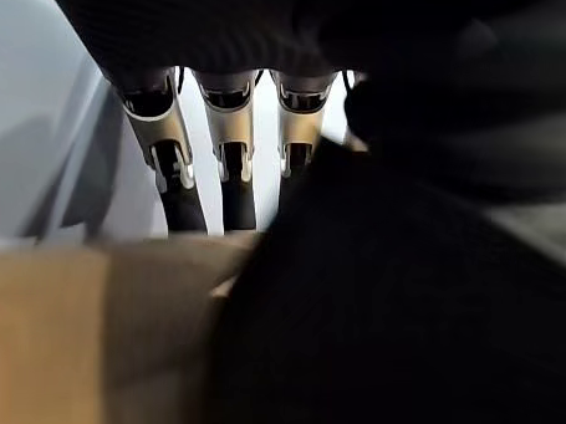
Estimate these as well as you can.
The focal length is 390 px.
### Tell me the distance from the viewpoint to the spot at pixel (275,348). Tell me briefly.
About 0.069 m.

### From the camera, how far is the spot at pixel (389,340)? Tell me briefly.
Estimated at 0.063 m.

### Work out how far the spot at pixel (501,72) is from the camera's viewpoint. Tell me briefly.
About 0.055 m.

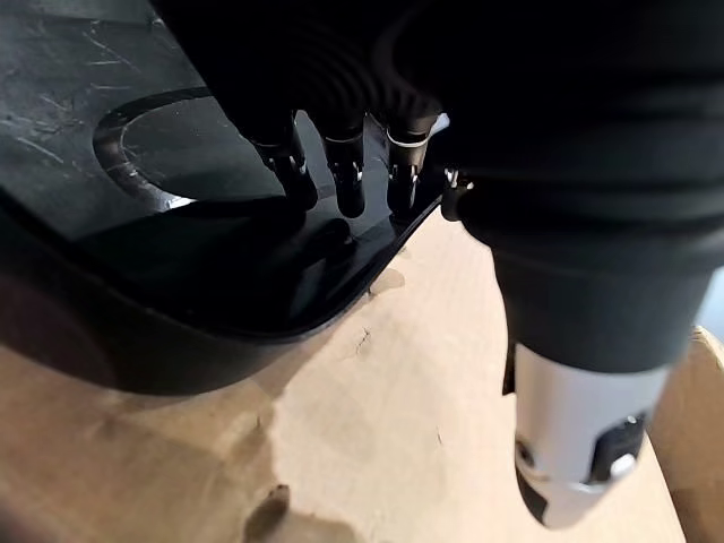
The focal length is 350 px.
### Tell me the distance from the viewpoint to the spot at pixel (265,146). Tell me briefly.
About 0.120 m.

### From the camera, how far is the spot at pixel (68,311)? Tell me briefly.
Estimated at 0.081 m.

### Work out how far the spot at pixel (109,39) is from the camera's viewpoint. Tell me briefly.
About 0.158 m.

